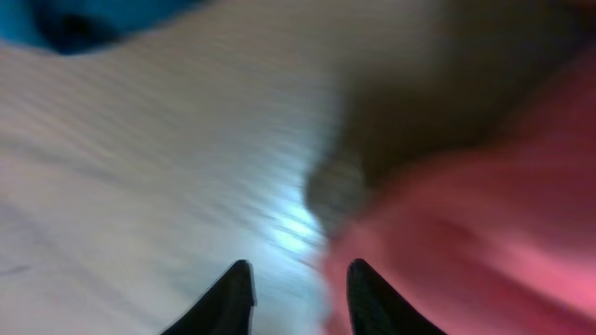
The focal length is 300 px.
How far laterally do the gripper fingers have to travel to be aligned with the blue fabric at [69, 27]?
0.106 meters left
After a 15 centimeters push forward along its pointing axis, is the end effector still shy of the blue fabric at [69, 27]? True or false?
false
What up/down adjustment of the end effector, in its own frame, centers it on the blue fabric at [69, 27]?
0.070 meters up
